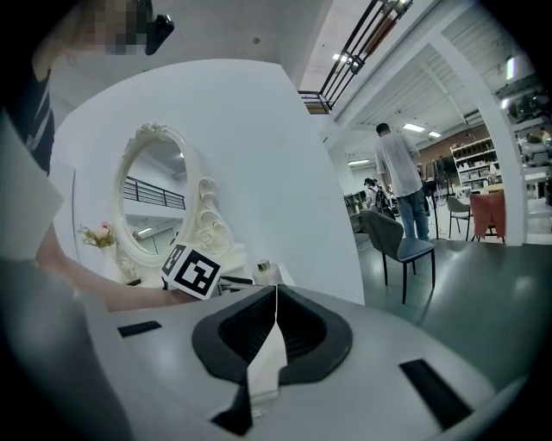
Operator: Judging from the image, how far is the spot at pixel (319, 282) from the spot at pixel (268, 100), in inches?
Robot: 39 inches.
Operator: Which is the far one, the spot at pixel (268, 100) or the spot at pixel (317, 109)?
Robot: The spot at pixel (317, 109).
Operator: Tell me the distance from the viewpoint to the spot at pixel (210, 170). [inches]
Robot: 20 inches.
Operator: How far back from the lens is the spot at pixel (248, 206), in inches?
Robot: 21 inches.
Operator: How far does the spot at pixel (235, 224) lie from the point of view of this shot, in inches?
Robot: 20 inches.
Operator: Does the spot at pixel (319, 282) sit beyond the 10 inches mark from the camera? Reply YES or NO.
Robot: YES.
Operator: the depth at the spot at pixel (233, 197), in inches?
Robot: 20 inches.
